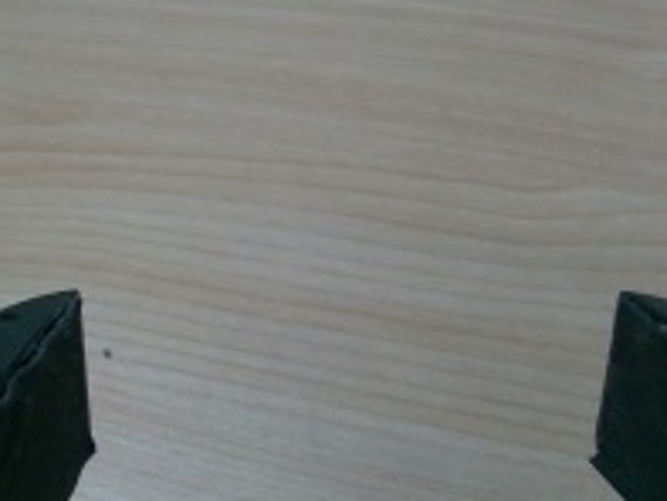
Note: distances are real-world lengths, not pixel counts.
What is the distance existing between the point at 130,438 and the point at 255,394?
0.030m

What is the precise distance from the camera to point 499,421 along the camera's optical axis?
154 mm

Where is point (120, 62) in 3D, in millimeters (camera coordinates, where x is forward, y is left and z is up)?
(257, 75, 66)

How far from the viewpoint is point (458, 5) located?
254mm

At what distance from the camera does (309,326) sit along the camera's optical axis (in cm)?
17.4

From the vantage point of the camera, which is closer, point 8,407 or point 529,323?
point 8,407

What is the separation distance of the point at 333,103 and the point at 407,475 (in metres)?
0.122

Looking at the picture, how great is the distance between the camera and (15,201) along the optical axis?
0.708 feet

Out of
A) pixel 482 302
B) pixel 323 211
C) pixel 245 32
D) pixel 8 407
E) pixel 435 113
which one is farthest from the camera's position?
pixel 245 32

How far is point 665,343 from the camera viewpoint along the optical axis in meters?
0.084

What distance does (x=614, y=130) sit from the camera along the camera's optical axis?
0.207 meters

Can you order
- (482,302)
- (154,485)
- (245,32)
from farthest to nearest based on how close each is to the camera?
(245,32) → (482,302) → (154,485)

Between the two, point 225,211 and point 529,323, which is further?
point 225,211

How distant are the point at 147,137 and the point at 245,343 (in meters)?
0.088

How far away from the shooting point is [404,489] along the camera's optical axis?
14.6cm

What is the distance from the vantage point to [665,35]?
231 mm

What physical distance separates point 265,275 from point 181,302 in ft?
0.074

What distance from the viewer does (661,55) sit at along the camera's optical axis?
0.737ft

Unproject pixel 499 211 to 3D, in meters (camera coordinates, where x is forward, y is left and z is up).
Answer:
(0.192, -0.042, 0.010)

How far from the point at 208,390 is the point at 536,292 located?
7.9cm

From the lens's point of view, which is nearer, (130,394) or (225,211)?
(130,394)

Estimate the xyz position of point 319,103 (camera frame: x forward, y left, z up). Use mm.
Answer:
(229, 5, 45)

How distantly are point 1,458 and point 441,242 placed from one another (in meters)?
0.135
